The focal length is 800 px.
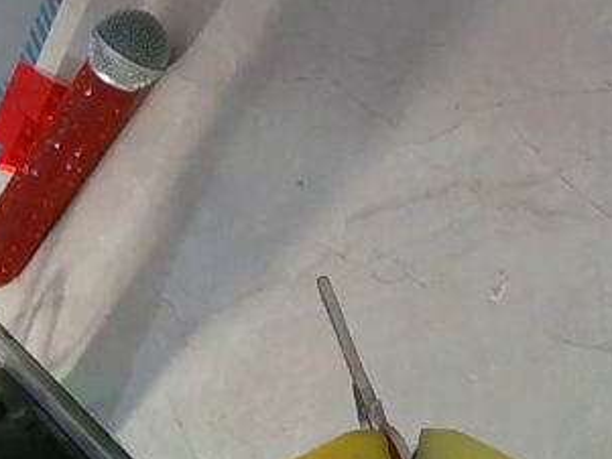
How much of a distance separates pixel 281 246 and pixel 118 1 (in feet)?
0.996

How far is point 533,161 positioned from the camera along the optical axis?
318 millimetres

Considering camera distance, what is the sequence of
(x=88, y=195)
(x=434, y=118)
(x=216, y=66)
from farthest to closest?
(x=88, y=195)
(x=216, y=66)
(x=434, y=118)

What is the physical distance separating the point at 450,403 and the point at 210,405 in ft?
0.493

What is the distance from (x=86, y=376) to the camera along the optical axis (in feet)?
1.687

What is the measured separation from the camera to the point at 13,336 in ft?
1.973

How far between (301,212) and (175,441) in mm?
140

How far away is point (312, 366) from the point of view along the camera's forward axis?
1.247 feet

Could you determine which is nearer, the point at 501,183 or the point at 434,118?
the point at 501,183

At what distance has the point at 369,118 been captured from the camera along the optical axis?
39.2 cm

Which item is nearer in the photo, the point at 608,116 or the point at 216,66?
the point at 608,116

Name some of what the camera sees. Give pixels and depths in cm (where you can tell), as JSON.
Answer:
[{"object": "red block", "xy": [31, 118], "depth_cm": 59.5}, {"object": "red glitter tube", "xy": [51, 175], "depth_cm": 56.4}, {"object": "key", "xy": [346, 348]}]

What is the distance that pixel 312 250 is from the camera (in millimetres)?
399

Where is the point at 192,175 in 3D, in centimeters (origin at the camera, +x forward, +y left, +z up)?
(48.8, 6.7, 3.3)

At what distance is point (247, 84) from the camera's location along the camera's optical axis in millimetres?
472

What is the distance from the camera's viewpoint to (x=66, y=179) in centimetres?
56.7

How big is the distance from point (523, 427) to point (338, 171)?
0.160 metres

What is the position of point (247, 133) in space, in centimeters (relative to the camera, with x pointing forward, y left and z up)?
(46.0, 3.3, 5.6)
